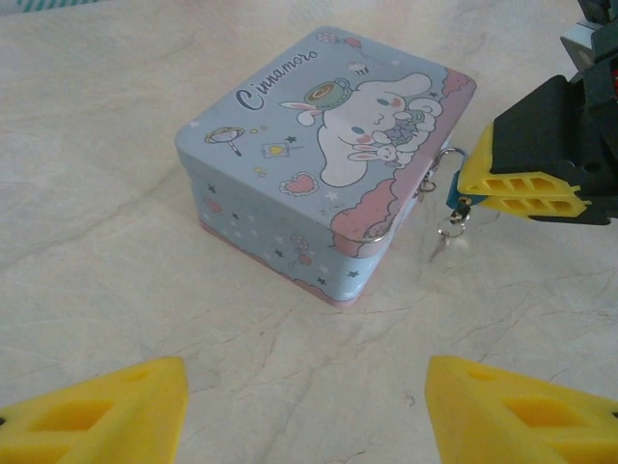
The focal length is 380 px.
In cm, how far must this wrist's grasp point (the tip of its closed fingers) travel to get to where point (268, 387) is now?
12.4

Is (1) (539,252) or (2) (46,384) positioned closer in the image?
(2) (46,384)

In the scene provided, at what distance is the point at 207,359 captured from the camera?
0.694 ft

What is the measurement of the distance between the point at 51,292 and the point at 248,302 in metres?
0.120

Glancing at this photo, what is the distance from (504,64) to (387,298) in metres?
0.343

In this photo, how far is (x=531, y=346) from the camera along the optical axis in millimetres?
227

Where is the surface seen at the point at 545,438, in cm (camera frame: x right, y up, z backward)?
(3.7, -3.2, -5.8)

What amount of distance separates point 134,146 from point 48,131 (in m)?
0.077

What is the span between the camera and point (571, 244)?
276 millimetres

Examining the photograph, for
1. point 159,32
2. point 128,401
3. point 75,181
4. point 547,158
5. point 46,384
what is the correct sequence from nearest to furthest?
1. point 128,401
2. point 547,158
3. point 46,384
4. point 75,181
5. point 159,32

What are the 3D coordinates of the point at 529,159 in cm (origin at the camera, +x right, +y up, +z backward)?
(10.4, 3.4, -17.2)

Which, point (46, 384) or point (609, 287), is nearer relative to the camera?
point (46, 384)

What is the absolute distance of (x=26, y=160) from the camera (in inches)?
11.55

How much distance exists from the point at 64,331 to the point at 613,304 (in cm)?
34.4

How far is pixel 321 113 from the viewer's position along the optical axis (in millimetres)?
227

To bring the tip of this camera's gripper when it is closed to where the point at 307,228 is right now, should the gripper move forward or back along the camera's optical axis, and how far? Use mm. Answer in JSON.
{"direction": "forward", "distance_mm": 95}

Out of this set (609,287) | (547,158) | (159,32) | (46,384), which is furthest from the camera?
(159,32)

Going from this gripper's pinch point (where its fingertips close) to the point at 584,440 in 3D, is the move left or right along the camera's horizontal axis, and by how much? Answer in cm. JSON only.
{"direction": "right", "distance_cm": 4.3}

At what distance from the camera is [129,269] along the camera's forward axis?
0.796 ft

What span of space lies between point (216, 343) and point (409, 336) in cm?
11.4

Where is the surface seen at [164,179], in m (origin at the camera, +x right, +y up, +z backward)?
(-0.106, 0.041, -0.290)

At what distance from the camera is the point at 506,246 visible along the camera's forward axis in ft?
0.889

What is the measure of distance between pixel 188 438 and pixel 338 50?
26.1cm

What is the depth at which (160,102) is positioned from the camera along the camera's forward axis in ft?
1.134

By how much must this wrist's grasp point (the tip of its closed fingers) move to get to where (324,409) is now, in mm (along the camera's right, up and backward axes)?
(11, -58, -107)

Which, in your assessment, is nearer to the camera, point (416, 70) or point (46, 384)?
point (46, 384)

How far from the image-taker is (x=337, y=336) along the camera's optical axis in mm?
224
